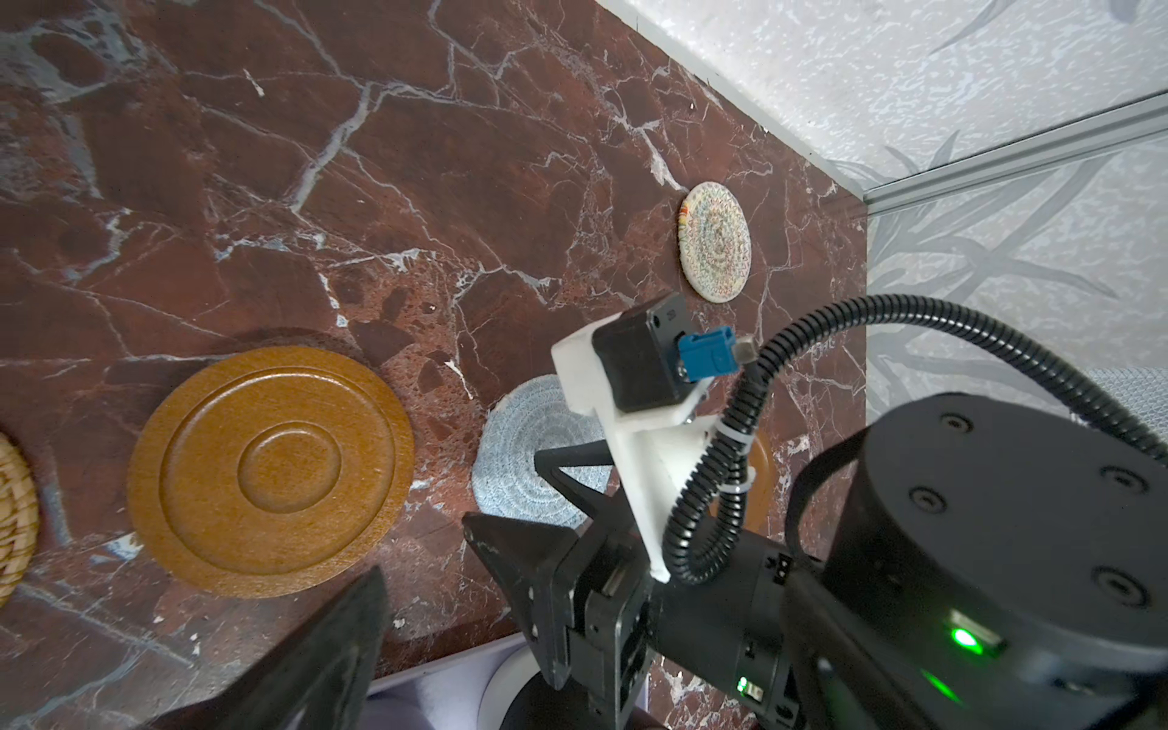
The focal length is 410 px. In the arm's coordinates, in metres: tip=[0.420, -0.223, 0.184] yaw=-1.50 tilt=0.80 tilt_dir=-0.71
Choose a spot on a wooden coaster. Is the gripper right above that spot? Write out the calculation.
Wooden coaster: at (274, 454)
Going straight down, the gripper lands at: (404, 482)
Offset right in the image: about -0.058 m
Offset up in the image: about 0.018 m
Image right, in the arm's axes = (cos(yaw), sin(yaw)) = (cos(-1.50), sin(-1.50)) = (0.071, -0.997)
Image up, in the arm's axes = (-sin(yaw), cos(yaw)) = (0.997, 0.071)
Move = offset right * image right + offset up * image up = -0.058 * (0.071, -0.997) + 0.018 * (0.997, 0.071) = (0.014, 0.059) m
Goal = tip + move = (0.420, -0.223) + (0.014, 0.059) = (0.434, -0.164) m
Length of the move = sqrt(0.014^2 + 0.059^2) = 0.061 m
Lined up (within 0.02 m)? 0.061 >= 0.02, so no
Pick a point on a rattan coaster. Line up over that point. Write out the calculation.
Rattan coaster: at (712, 221)
Going straight down, the gripper lands at: (404, 482)
Offset right in the image: about 0.269 m
Offset up in the image: about 0.196 m
Image right, in the arm's axes = (cos(yaw), sin(yaw)) = (cos(-1.50), sin(-1.50)) = (0.071, -0.997)
Image up, in the arm's axes = (-sin(yaw), cos(yaw)) = (0.997, 0.071)
Move = offset right * image right + offset up * image up = 0.269 * (0.071, -0.997) + 0.196 * (0.997, 0.071) = (0.215, -0.254) m
Goal = tip + move = (0.420, -0.223) + (0.215, -0.254) = (0.635, -0.477) m
Length of the move = sqrt(0.215^2 + (-0.254)^2) = 0.333 m
Lined up before moving (within 0.02 m)? 0.333 >= 0.02, so no
